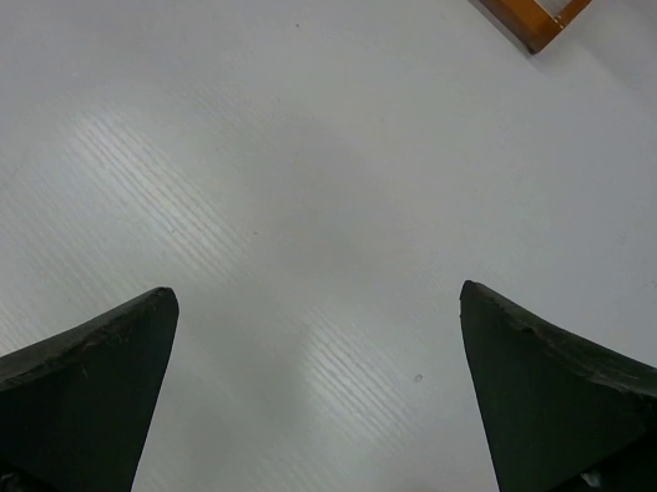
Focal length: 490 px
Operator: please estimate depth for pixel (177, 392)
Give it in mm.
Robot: 285
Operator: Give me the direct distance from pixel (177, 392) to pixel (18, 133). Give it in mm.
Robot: 185
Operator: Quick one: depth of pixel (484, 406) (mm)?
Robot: 127
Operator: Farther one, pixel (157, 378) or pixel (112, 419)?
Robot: pixel (157, 378)
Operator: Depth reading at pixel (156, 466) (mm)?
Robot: 276
